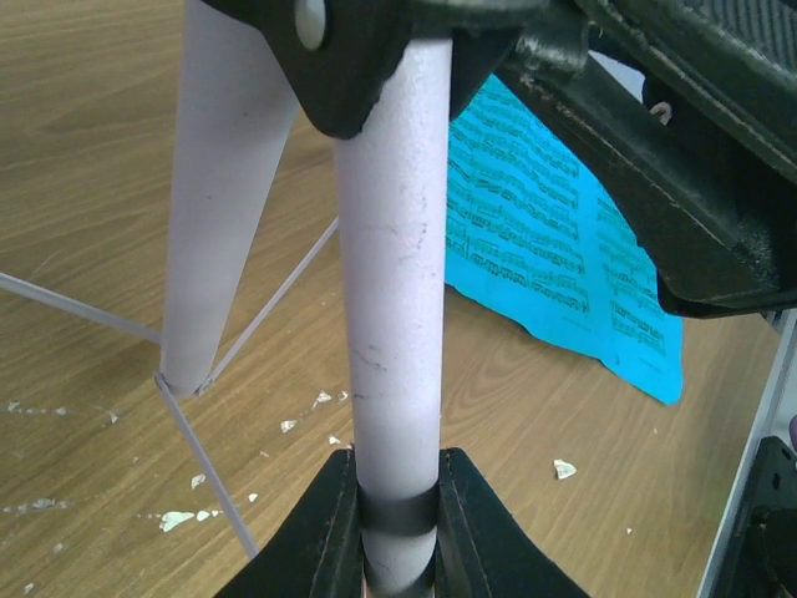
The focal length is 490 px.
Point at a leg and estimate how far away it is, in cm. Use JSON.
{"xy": [391, 167], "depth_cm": 5.5}
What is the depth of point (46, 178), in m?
0.258
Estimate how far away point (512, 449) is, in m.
0.307
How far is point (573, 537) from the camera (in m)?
0.298
